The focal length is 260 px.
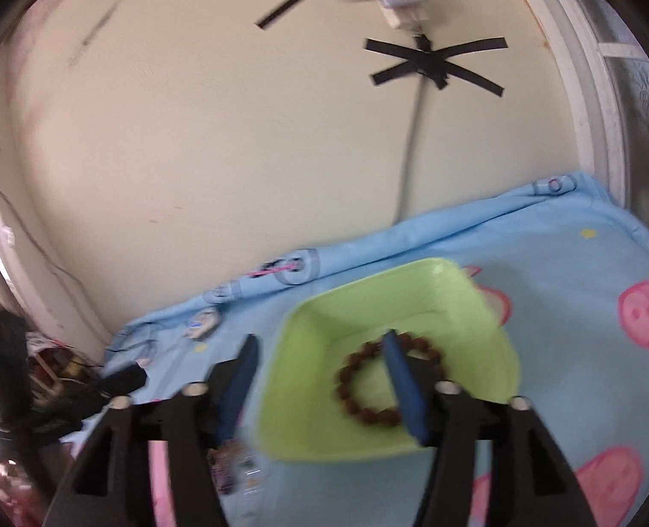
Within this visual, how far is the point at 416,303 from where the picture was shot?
245 millimetres

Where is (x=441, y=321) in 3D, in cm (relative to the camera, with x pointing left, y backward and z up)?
(-11.0, -22.7, -5.4)

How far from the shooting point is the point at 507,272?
23.6 cm

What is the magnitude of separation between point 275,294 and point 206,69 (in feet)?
1.25

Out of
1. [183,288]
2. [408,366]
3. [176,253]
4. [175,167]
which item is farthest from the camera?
[183,288]

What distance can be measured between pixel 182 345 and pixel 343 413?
0.36m

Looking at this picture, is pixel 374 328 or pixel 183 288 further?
pixel 183 288

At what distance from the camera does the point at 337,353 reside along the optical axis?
254 mm

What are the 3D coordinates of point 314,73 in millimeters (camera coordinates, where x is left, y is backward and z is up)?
(13, -287, 256)

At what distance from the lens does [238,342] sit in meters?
0.35

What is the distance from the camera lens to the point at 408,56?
255mm

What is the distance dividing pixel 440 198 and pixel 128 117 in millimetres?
554

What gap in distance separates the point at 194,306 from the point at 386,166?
1.406ft

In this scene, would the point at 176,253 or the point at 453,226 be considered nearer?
the point at 453,226

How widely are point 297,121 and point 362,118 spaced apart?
0.291 feet

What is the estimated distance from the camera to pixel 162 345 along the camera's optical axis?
0.45 m

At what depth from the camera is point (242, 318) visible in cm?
40.6

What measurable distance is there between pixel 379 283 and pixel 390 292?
0.047 ft

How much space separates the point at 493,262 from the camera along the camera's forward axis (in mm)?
261

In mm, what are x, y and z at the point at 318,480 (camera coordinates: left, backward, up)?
(4, -145, -160)

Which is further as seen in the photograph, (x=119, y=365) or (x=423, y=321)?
(x=119, y=365)

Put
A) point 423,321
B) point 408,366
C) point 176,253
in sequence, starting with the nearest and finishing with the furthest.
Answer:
1. point 408,366
2. point 423,321
3. point 176,253

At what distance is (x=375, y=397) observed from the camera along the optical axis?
0.18m
